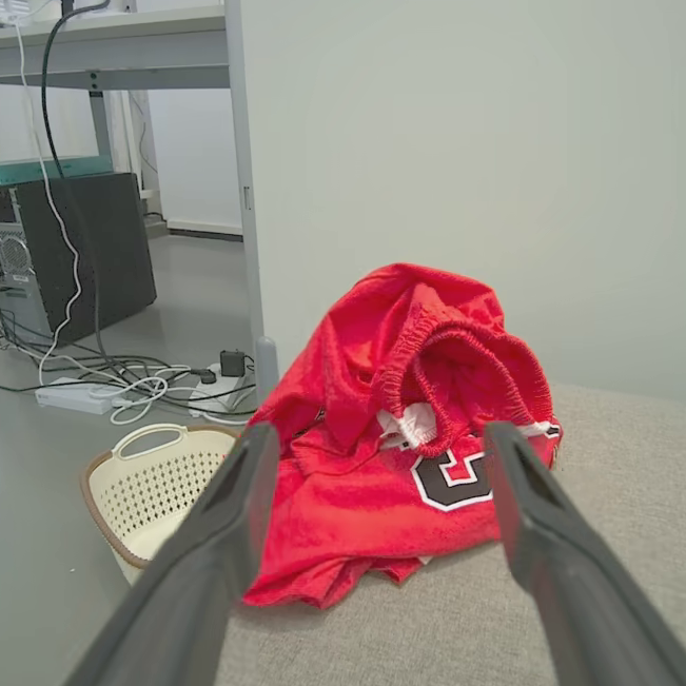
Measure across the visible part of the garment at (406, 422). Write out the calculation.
Physical size ≈ 20.0 cm
Edge pixels: (400, 582), (413, 266)
Size in the image = √((413 − 400)² + (582 − 266)²) = 316 px
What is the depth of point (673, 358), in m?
0.751
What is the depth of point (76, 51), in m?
0.897
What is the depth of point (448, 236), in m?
0.784
